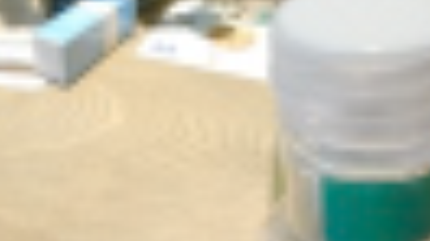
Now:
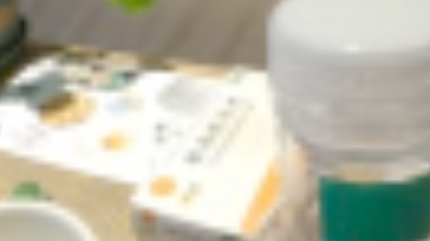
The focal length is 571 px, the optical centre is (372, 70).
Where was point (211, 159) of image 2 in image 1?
hidden
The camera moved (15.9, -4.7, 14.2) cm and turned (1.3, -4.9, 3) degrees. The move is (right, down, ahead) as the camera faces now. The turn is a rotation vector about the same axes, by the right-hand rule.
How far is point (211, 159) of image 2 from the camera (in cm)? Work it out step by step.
Match in image 1: hidden, so can't triangulate
Depth ~ 31.5 cm
